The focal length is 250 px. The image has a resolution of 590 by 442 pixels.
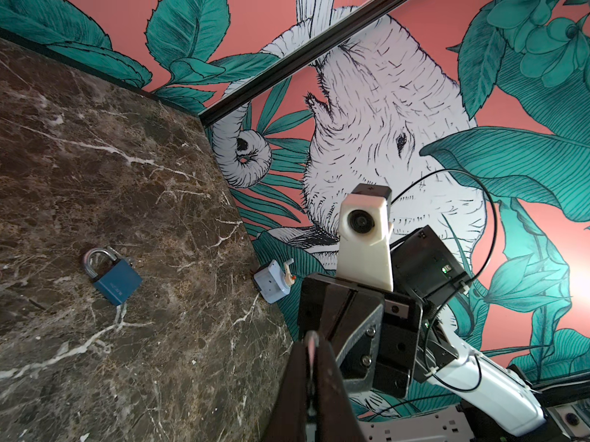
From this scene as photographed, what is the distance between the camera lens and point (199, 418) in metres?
0.379

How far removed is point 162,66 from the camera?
53.8 centimetres

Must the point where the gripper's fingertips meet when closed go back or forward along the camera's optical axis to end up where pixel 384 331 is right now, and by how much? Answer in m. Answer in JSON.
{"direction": "forward", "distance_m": 0.104}

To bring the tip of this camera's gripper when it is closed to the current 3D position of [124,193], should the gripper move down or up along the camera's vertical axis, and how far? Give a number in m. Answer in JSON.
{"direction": "up", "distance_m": 0.089}

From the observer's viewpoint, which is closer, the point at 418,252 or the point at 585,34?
the point at 418,252

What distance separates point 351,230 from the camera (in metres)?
0.193

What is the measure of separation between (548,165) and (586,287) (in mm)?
294

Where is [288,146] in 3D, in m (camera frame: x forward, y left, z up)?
(0.727, 0.016, 0.206)

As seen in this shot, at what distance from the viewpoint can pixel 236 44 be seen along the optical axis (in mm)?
567

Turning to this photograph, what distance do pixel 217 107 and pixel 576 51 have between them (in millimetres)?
895

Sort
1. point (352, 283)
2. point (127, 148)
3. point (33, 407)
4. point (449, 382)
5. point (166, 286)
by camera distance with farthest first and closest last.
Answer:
point (127, 148), point (166, 286), point (449, 382), point (33, 407), point (352, 283)

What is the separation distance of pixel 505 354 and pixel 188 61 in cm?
103.7

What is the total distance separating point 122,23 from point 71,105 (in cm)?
16.1

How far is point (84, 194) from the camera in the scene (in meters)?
0.353

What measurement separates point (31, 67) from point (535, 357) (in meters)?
1.144

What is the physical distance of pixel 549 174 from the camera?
0.549m

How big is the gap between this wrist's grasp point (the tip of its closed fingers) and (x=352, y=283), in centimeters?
12.8

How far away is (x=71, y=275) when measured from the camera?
305mm

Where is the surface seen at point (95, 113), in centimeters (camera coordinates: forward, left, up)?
(41.4, 31.8, 16.2)

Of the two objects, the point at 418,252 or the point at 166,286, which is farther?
the point at 166,286

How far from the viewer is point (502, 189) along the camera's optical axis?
1.907 ft

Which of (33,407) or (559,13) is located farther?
(559,13)

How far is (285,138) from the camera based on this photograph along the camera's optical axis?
72.7 cm

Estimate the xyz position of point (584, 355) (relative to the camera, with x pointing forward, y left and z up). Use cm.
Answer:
(58.8, -72.7, -31.6)

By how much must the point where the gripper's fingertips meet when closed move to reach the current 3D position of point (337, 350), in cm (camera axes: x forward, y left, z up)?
(5.5, -2.1, -2.5)

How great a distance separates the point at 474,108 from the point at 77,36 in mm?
811

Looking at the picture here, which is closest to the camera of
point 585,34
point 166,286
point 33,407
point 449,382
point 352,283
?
point 352,283
